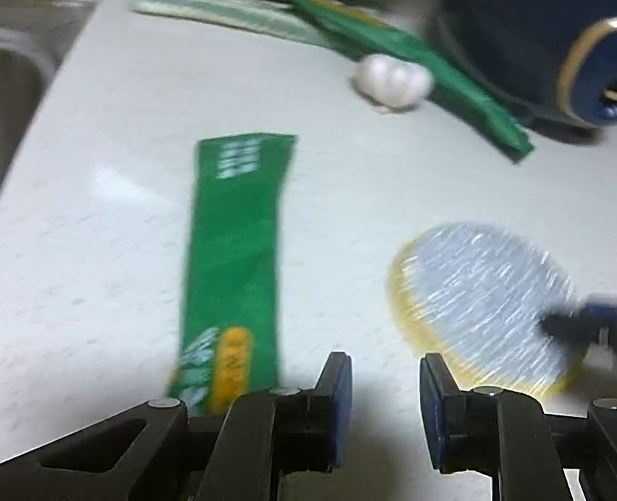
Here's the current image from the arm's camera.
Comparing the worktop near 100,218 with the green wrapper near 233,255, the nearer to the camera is the green wrapper.
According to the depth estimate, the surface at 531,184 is 385 millimeters from the camera.
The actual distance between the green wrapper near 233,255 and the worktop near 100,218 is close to 82 millimeters.
